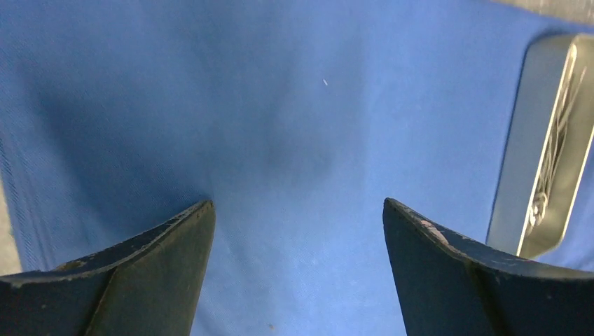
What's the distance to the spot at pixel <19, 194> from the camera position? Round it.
5 inches
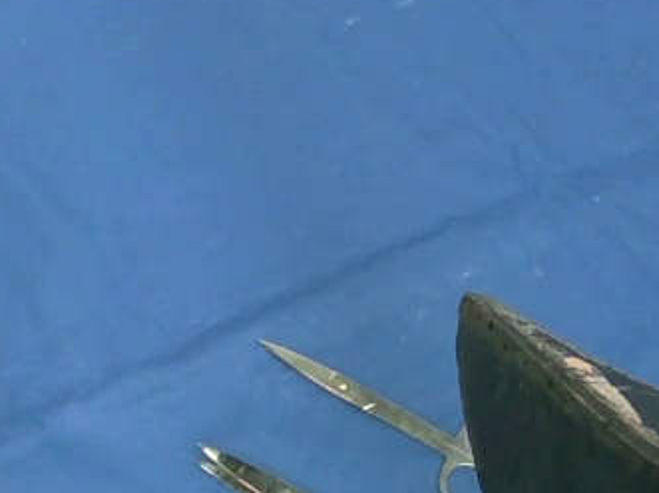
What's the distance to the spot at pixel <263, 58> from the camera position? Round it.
21 inches
